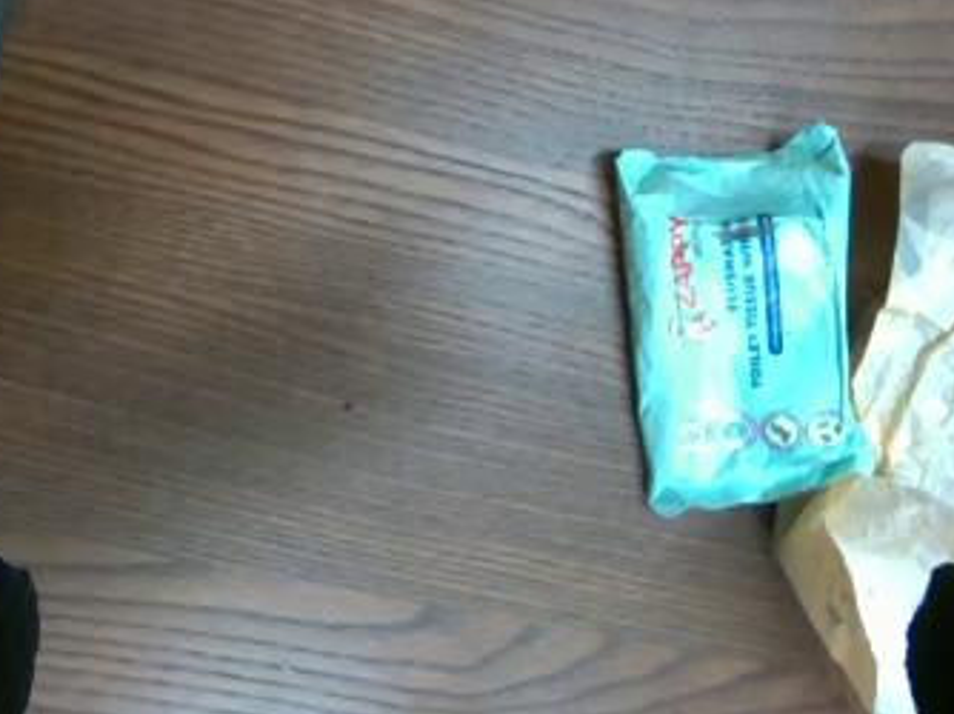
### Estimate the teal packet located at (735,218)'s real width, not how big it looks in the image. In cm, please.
About 7.0 centimeters.

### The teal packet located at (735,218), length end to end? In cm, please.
About 11.8 centimeters.

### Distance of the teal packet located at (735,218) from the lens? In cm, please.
About 30.6 centimeters.

